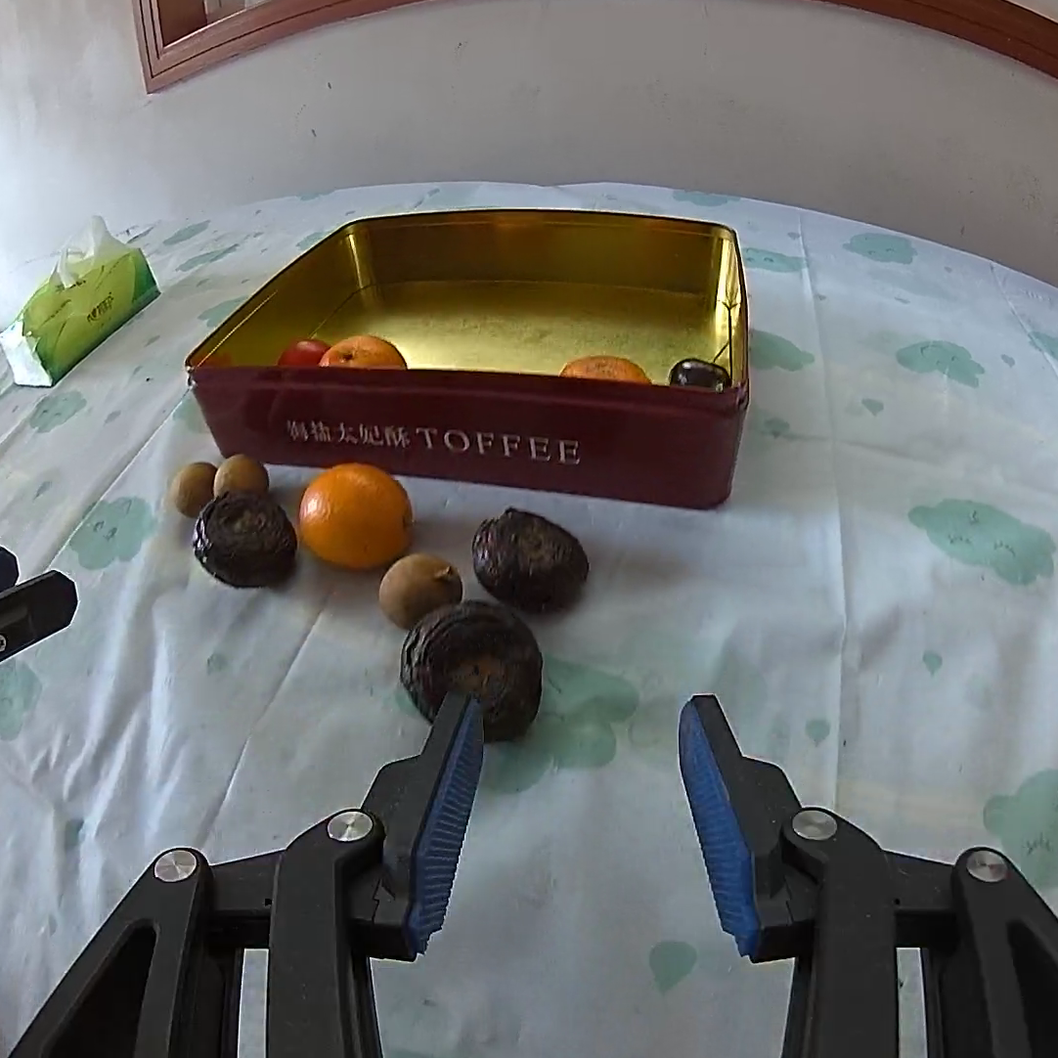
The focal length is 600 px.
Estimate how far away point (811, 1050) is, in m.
0.040
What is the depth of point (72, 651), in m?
0.178
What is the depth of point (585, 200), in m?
0.447
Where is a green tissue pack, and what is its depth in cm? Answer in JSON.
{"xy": [102, 279], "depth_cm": 33.1}
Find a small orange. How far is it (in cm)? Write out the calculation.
Position in the image: (357, 513)
Opposite edges: (349, 567), (361, 464)
Size in pixels = sqrt((361 - 349)**2 + (567 - 464)**2) = 104 px
Actual size ~ 3.4 cm
Depth = focal length * actual size / size in pixels = 600 * 3.4 / 104 = 19.6 cm
